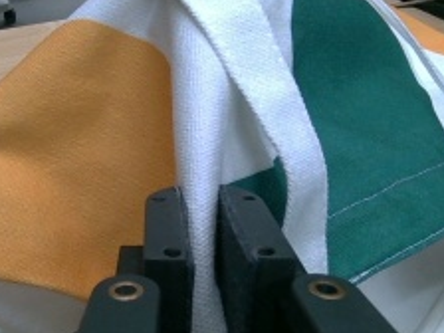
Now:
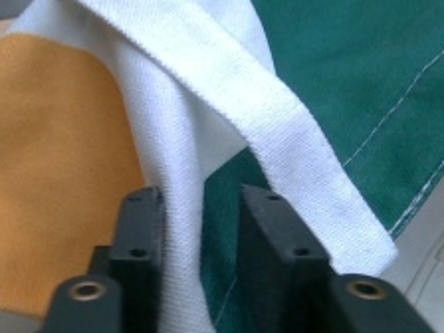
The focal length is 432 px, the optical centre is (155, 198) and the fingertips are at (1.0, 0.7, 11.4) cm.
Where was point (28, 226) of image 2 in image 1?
[77, 210]
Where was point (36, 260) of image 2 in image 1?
[83, 244]
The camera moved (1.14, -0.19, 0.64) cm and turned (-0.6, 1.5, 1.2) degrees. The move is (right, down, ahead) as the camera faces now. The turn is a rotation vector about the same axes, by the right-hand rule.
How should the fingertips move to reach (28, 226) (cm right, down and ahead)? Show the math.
In image 1: (77, 210)
Lens distortion: small
Without the rotation = (77, 210) rotated by (0.6, -1.5, -1.2) degrees = (66, 207)
Disparity in x = 66 - 28 = 38 px
Pixels from centre = 66 - 155 = -89 px
Depth = (focal length * move right - pixels from centre * move ahead) / disparity = (432 * 1.14 - (-89) * 0.64) / 38 = (492.48 - (-56.96)) / 38 = 549.44 / 38 = 14.5 cm
Right of the camera = (x - centre x) * depth / focal length = (28 - 155) * 14.5 / 432 = -4.3 cm
Down from the camera = (y - centre y) * depth / focal length = (226 - 198) * 14.5 / 432 = 0.9 cm
From the fingertips = (right, down, depth) - fingertips = (-4.3, 0.9, 14.5) - (1.0, 0.7, 11.4) = (-5.3, 0.2, 3.1) cm
Between the fingers? no
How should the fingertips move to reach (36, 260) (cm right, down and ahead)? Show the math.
In image 1: (83, 244)
Lens distortion: small
Without the rotation = (83, 244) rotated by (0.6, -1.5, -1.2) degrees = (72, 241)
Disparity in x = 72 - 36 = 36 px
Pixels from centre = 72 - 155 = -83 px
Depth = (focal length * move right - pixels from centre * move ahead) / disparity = (432 * 1.14 - (-83) * 0.64) / 36 = (492.48 - (-53.12)) / 36 = 545.6 / 36 = 15.2 cm
Right of the camera = (x - centre x) * depth / focal length = (36 - 155) * 15.2 / 432 = -4.2 cm
Down from the camera = (y - centre y) * depth / focal length = (260 - 198) * 15.2 / 432 = 2.2 cm
From the fingertips = (right, down, depth) - fingertips = (-4.2, 2.2, 15.2) - (1.0, 0.7, 11.4) = (-5.2, 1.5, 3.8) cm
Between the fingers? no
